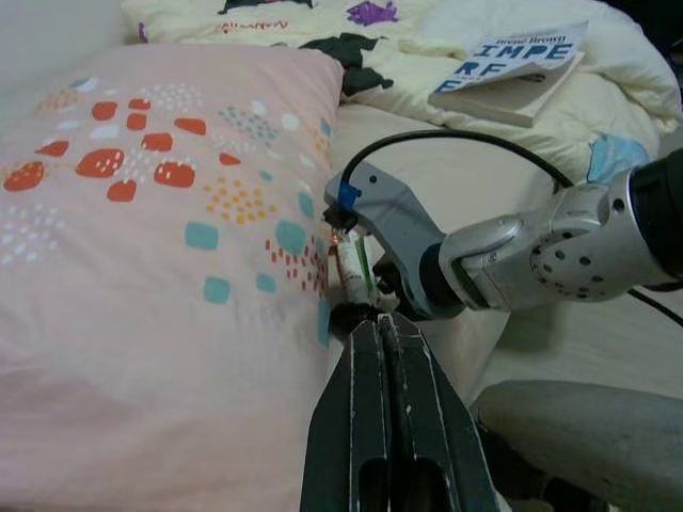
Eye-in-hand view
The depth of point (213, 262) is 31 cm.
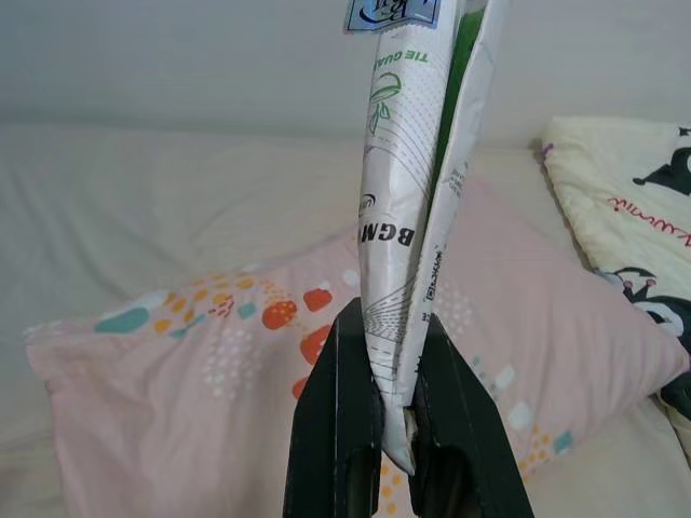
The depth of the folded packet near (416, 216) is 7 cm.
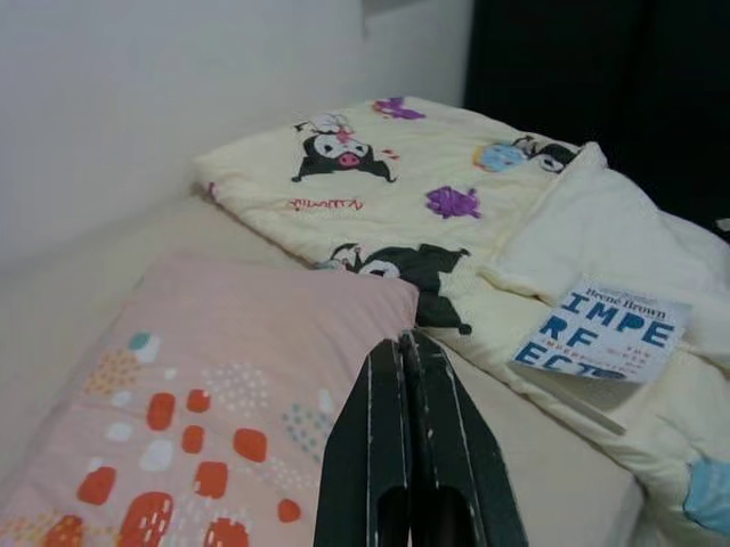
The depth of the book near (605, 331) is 65 cm.
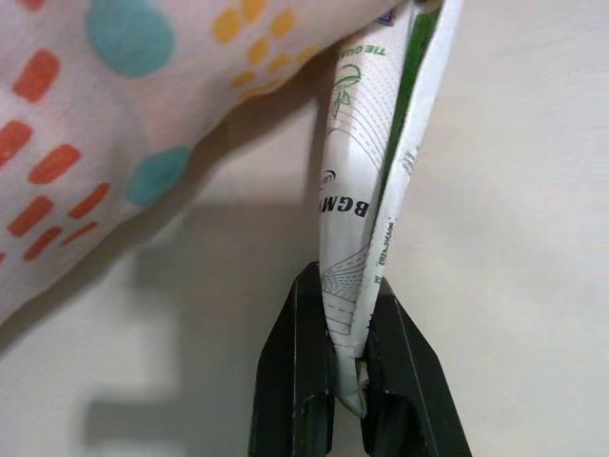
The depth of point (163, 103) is 7 cm.
